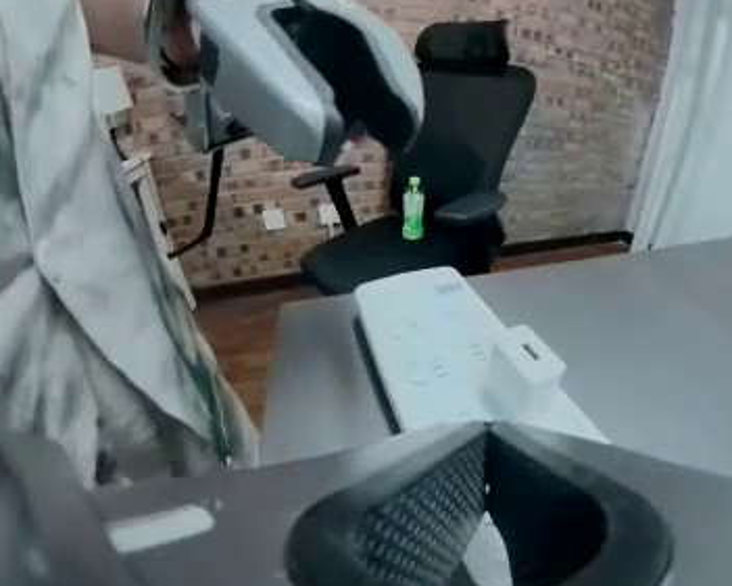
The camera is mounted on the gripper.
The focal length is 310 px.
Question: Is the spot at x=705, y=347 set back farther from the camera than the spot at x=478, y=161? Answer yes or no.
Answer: No.

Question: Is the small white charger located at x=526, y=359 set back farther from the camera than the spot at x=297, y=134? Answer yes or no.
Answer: Yes.

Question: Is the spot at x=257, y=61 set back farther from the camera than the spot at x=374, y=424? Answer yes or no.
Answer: No.

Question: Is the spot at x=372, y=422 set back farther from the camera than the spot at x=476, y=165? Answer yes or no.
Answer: No.

